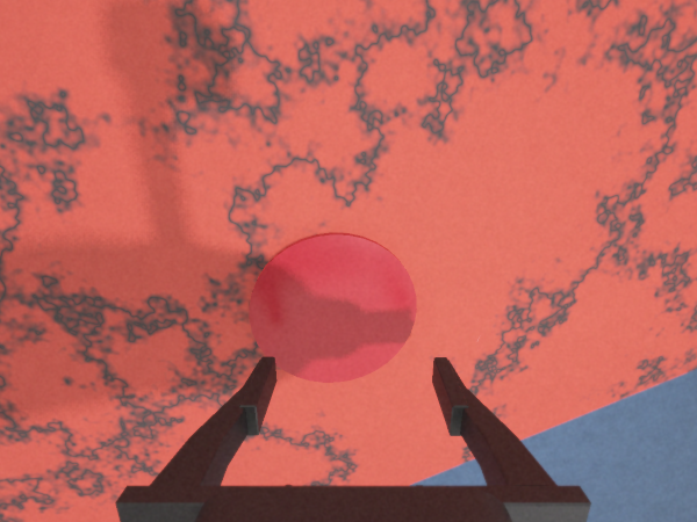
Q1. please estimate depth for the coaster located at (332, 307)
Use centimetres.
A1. 18.5 centimeters

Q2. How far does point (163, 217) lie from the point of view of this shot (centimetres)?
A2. 16.4 centimeters

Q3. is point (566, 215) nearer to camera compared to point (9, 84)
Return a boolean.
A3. false

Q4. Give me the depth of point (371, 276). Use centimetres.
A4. 18.1 centimeters

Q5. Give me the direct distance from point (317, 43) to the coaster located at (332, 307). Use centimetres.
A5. 12.1 centimeters

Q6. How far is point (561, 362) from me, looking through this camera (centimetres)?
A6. 22.0 centimeters

